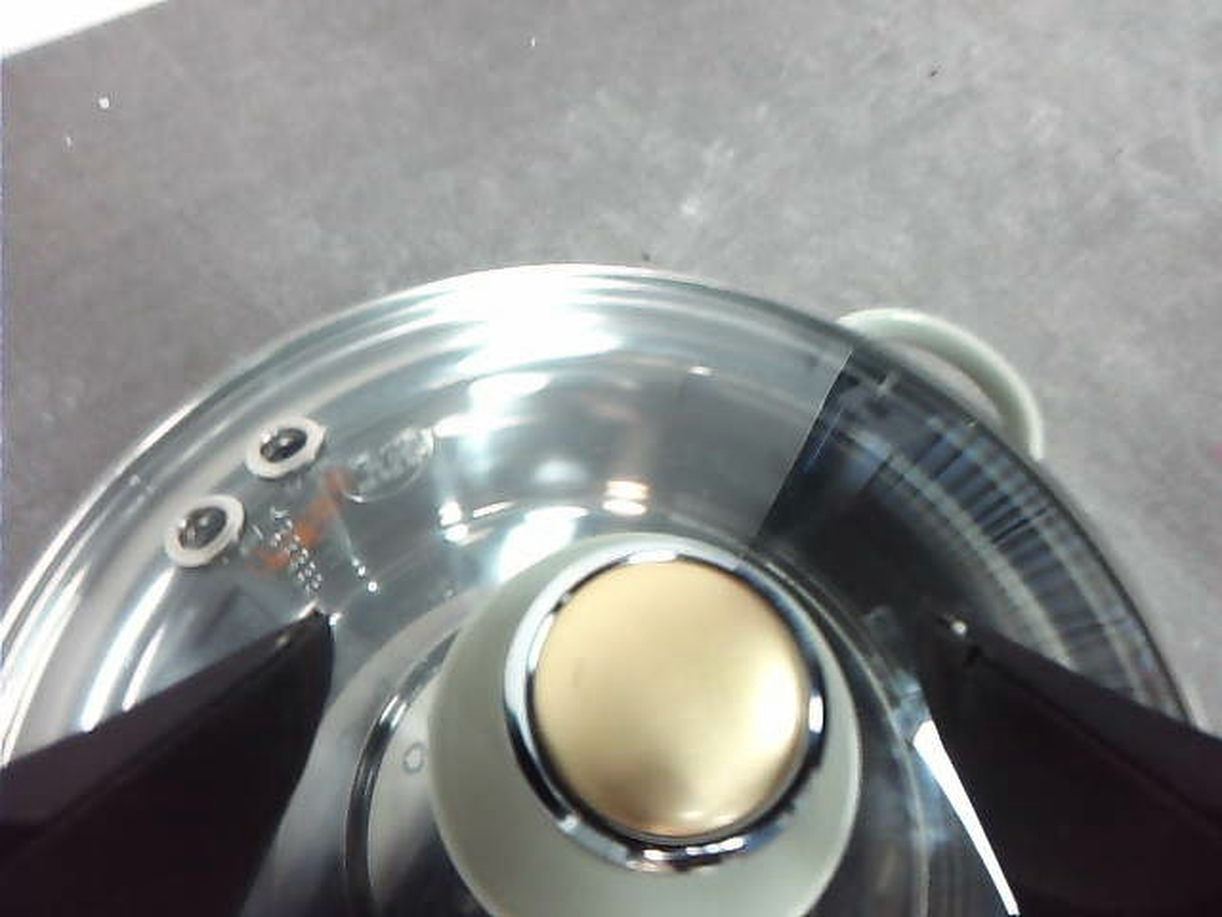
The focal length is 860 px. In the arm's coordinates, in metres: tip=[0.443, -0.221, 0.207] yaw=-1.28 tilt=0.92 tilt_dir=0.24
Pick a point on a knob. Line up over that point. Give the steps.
Knob: pixel (665, 698)
Going straight down, the gripper lands at: (624, 635)
Gap right in the image: about 0.006 m
Gap up in the image: about -0.011 m
Image right, in the arm's axes = (cos(yaw), sin(yaw)) = (cos(-1.28), sin(-1.28)) = (0.287, -0.958)
Image up, in the arm's axes = (-sin(yaw), cos(yaw)) = (0.958, 0.287)
Move = gap right * image right + gap up * image up = 0.006 * (0.287, -0.958) + (-0.011) * (0.958, 0.287) = (-0.009, -0.009) m
Goal = tip + move = (0.443, -0.221) + (-0.009, -0.009) = (0.434, -0.230) m
Length of the move = sqrt((-0.009)^2 + (-0.009)^2) = 0.013 m
Lined up before moving (within 0.02 m)? 0.013 < 0.02, so yes
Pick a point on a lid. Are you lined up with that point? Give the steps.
Lid: pixel (573, 400)
Going straight down, the gripper lands at: (624, 635)
Gap right in the image: about -0.009 m
Gap up in the image: about 0.088 m
Image right, in the arm's axes = (cos(yaw), sin(yaw)) = (cos(-1.28), sin(-1.28)) = (0.287, -0.958)
Image up, in the arm's axes = (-sin(yaw), cos(yaw)) = (0.958, 0.287)
Move = gap right * image right + gap up * image up = -0.009 * (0.287, -0.958) + 0.088 * (0.958, 0.287) = (0.082, 0.034) m
Goal = tip + move = (0.443, -0.221) + (0.082, 0.034) = (0.525, -0.187) m
Length of the move = sqrt(0.082^2 + 0.034^2) = 0.089 m
Lined up (within 0.02 m)? 0.089 >= 0.02, so no
